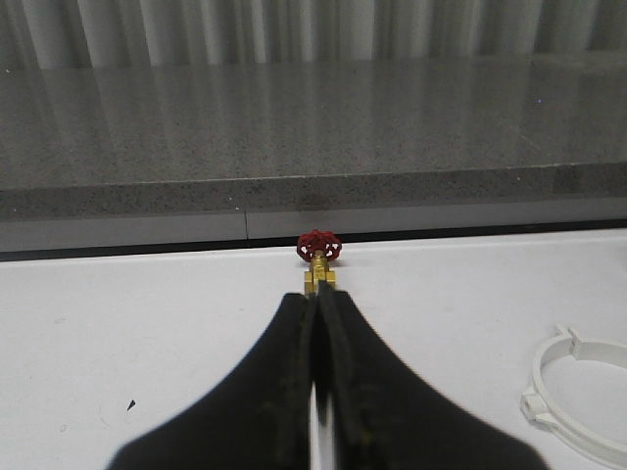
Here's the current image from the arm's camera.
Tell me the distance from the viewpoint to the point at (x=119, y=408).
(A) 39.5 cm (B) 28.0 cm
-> (A) 39.5 cm
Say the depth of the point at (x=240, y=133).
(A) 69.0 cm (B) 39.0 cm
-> (A) 69.0 cm
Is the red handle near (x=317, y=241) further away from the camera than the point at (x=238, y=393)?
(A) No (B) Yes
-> (B) Yes
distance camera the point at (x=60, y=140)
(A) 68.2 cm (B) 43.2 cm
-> (A) 68.2 cm
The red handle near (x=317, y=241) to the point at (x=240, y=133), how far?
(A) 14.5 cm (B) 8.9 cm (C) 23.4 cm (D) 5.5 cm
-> (C) 23.4 cm
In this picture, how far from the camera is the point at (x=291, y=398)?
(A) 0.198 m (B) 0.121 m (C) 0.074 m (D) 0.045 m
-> (C) 0.074 m
